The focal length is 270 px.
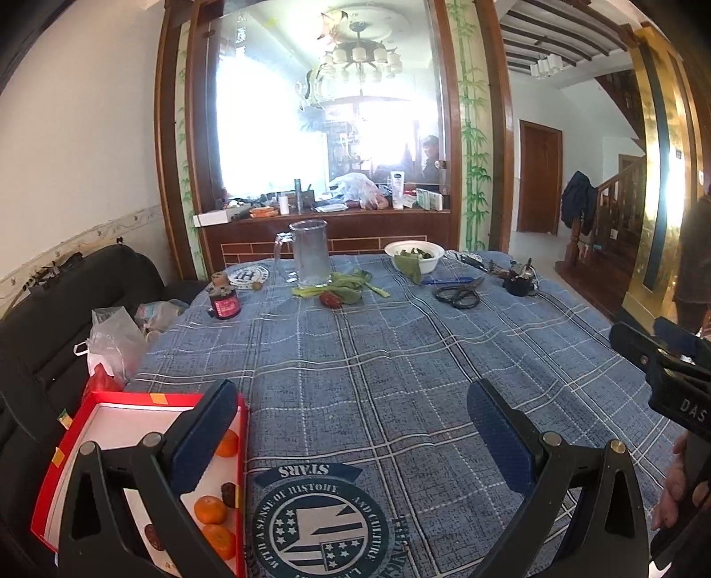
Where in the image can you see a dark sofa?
(67,311)

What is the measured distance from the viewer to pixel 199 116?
3.293ft

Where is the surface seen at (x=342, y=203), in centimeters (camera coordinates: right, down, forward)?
(-4.5, -43.1, 116.0)

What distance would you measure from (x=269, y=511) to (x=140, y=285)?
1.289m

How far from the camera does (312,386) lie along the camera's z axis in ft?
1.123

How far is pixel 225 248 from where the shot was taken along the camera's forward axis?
1233 mm

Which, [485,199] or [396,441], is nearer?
[396,441]

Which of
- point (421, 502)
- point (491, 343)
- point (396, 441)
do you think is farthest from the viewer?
point (491, 343)

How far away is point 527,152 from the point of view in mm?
3377

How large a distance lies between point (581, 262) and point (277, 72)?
3323mm

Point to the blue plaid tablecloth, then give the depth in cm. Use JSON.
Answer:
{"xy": [378, 356], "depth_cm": 38.4}

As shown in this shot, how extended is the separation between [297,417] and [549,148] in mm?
5275

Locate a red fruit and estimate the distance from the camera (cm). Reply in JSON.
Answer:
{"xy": [331, 299], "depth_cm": 52.3}

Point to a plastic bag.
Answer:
(111,343)

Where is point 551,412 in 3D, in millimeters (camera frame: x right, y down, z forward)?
(246, 138, 253)

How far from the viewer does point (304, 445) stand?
260 millimetres

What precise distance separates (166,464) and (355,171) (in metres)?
1.273

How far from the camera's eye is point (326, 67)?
36.04 inches

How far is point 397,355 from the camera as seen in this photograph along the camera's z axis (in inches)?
15.35

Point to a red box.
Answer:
(53, 480)

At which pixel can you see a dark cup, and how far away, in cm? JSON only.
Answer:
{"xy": [518, 282], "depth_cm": 51.6}

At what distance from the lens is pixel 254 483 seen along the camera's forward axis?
0.209 metres

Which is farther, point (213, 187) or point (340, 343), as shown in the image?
point (213, 187)
